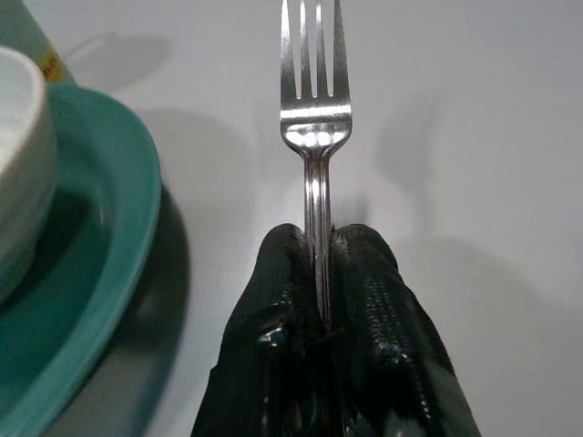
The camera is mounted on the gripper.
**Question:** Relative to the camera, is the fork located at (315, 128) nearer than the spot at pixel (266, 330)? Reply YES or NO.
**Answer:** NO

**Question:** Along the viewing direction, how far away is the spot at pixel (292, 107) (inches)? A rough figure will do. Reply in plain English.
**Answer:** The camera sees the spot at pixel (292, 107) at a depth of 5 in.

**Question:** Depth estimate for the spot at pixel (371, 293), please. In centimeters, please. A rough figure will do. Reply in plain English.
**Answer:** The z-distance from the camera to the spot at pixel (371, 293) is 7 cm.

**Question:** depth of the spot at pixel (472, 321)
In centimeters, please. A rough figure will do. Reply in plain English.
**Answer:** The camera sees the spot at pixel (472, 321) at a depth of 12 cm.

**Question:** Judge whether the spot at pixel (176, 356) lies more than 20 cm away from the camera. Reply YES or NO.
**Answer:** NO

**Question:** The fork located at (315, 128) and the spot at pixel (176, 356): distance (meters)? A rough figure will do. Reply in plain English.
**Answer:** The fork located at (315, 128) and the spot at pixel (176, 356) sit about 0.08 m from each other.

